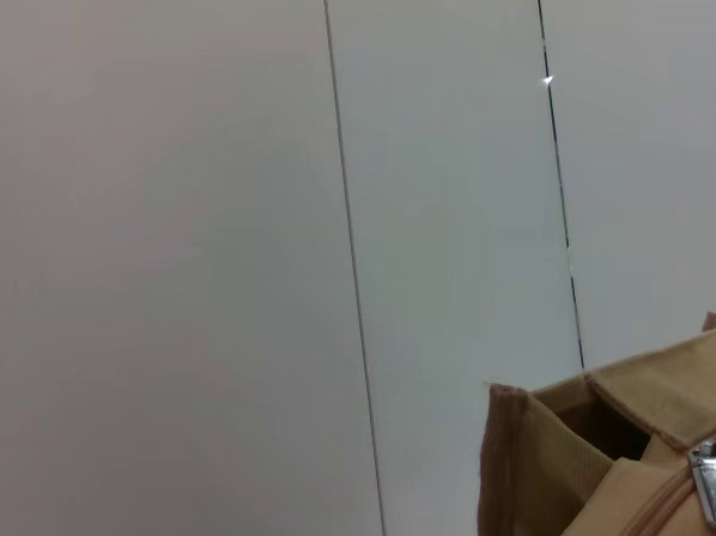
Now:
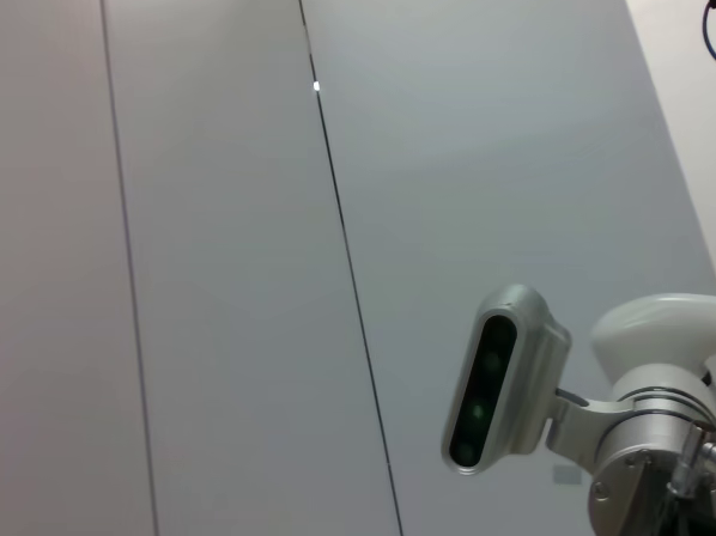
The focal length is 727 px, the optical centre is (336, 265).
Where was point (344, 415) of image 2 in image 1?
[533, 175]
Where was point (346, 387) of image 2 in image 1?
[538, 148]
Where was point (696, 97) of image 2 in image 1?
out of view
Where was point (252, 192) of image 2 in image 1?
out of view
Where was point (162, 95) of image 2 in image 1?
out of view
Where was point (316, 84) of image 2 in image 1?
out of view
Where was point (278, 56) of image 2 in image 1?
out of view
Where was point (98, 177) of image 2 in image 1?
out of view
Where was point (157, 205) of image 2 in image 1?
out of view
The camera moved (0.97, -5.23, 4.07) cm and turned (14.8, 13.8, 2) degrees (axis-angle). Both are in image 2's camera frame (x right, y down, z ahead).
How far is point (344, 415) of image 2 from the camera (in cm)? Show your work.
Same point in image 1: (533, 175)
Lens distortion: small
Without the rotation = (533, 175) rotated by (-14.8, -13.8, -2) degrees = (353, 361)
Disparity in y = 361 - 415 = -54 px
Pixels from centre = 361 - 265 = 96 px
Depth = (focal length * move down - pixels from centre * move ahead) / disparity = (727 * (-5.23) - 96 * 4.07) / (-54) = (-3802.21 - 390.72) / (-54) = -4192.93 / (-54) = 77.6 cm
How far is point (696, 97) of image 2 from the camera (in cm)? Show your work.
Same point in image 1: out of view, so can't triangulate
Depth: about 159.9 cm
